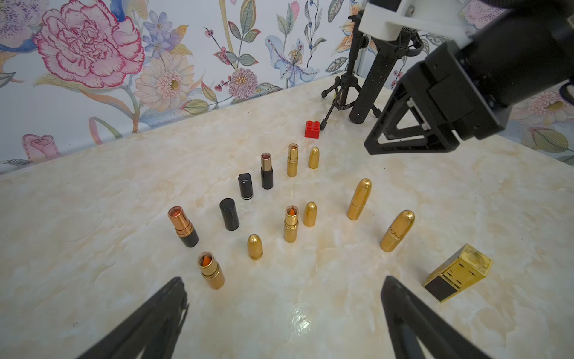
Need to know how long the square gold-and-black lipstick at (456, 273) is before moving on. Estimated 7.4 centimetres.
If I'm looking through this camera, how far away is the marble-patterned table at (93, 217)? Somewhere near 30.5 centimetres.
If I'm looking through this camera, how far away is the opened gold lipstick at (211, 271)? Close to 21.2 centimetres.
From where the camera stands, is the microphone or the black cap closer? Looks like the black cap.
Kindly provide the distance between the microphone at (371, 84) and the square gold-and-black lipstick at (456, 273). My estimate is 35.3 centimetres.
